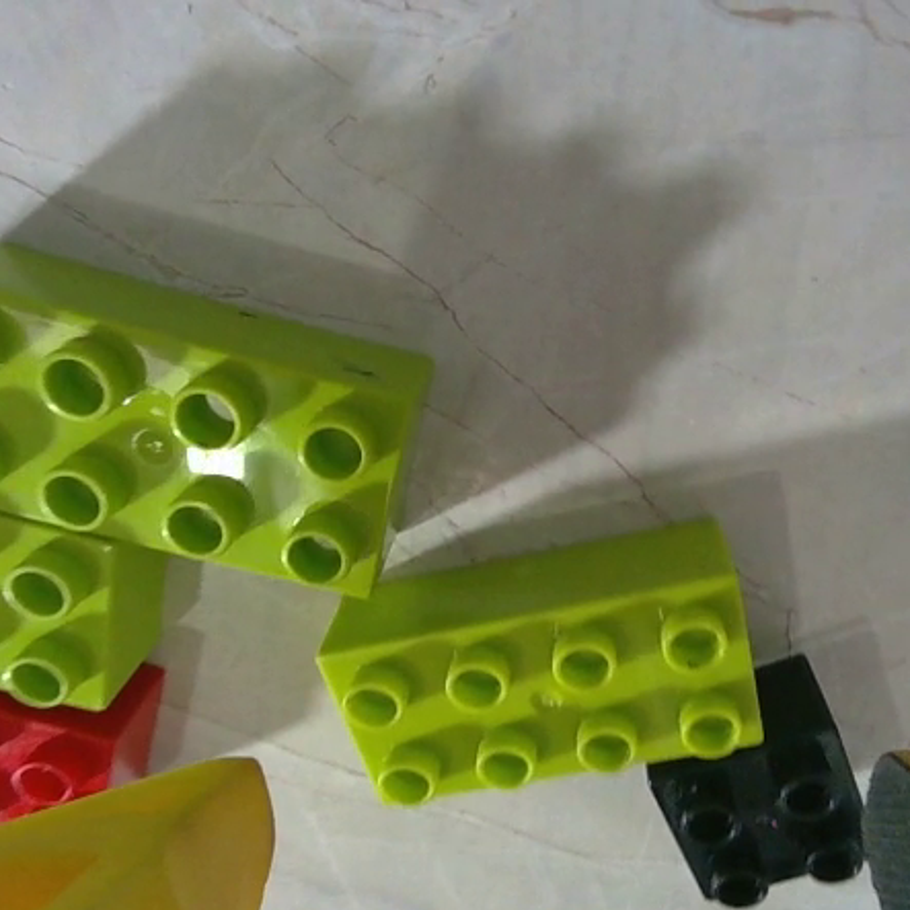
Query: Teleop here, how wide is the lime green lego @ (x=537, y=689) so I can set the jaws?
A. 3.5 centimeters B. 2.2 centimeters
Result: A
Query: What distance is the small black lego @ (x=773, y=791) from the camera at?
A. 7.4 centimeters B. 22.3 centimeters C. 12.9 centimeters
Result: C
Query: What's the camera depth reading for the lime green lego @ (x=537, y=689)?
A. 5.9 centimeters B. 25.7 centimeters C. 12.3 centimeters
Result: C
